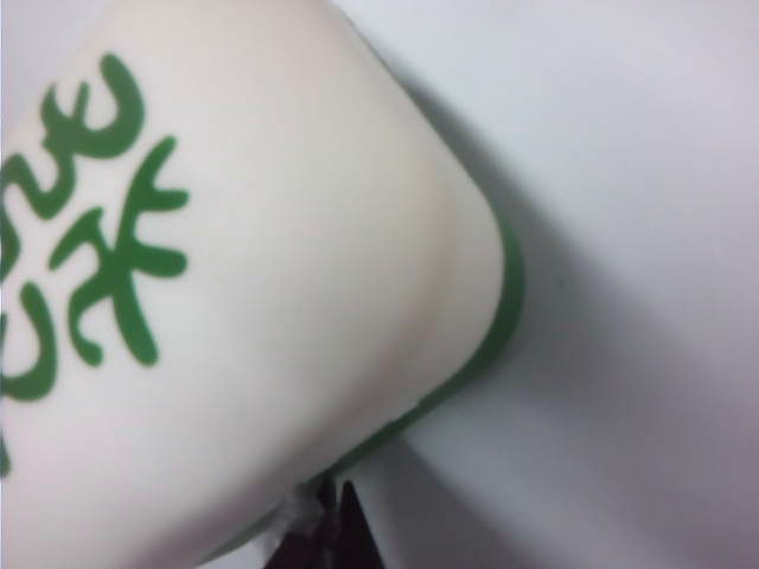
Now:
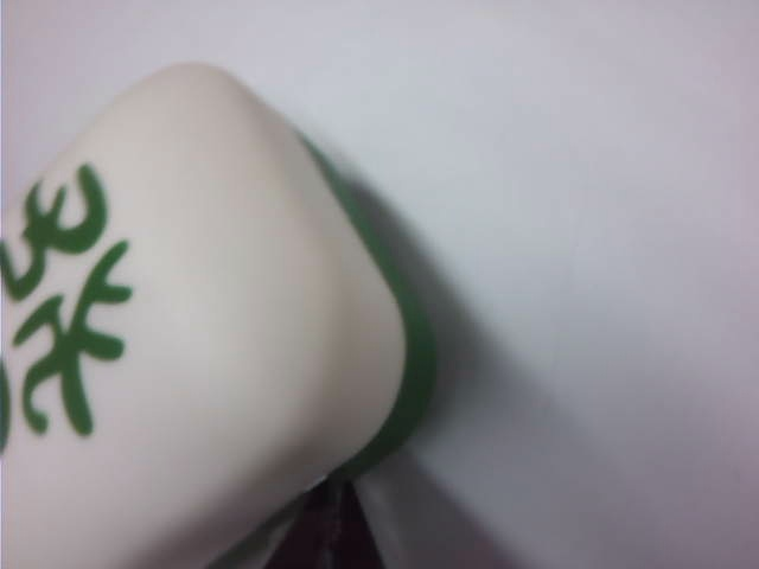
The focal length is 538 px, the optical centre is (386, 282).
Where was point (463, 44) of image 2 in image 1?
out of view
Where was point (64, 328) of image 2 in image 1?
moved
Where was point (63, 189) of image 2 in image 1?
moved
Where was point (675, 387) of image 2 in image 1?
out of view
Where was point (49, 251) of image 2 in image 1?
moved
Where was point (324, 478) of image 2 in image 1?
on the gripper
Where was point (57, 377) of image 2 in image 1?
moved
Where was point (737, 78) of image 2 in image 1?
out of view
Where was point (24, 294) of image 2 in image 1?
moved
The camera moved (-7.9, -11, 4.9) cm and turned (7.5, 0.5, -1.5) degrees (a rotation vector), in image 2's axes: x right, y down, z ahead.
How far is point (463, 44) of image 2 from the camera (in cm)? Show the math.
Match in image 1: out of view, so can't triangulate
Depth ≈ 14.8 cm
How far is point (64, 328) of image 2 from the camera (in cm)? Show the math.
Match in image 1: it moved, so can't triangulate
Depth ≈ 8.5 cm
